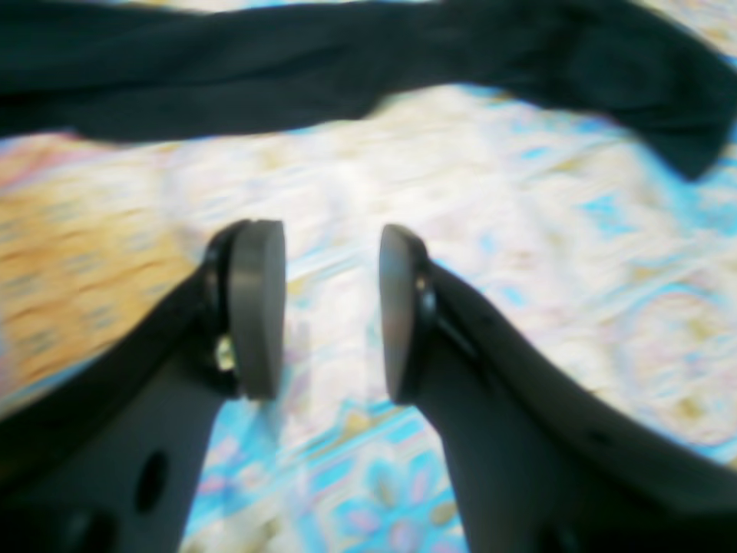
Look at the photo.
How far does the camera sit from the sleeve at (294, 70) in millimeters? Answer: From the lens, the sleeve at (294, 70) is about 238 mm away.
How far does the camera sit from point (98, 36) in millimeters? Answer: From the lens, point (98, 36) is about 216 mm away.
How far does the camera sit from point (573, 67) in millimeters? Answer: From the lens, point (573, 67) is about 272 mm away.
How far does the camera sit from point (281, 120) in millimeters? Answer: From the lens, point (281, 120) is about 229 mm away.
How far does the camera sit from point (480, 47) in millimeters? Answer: From the lens, point (480, 47) is about 265 mm away.
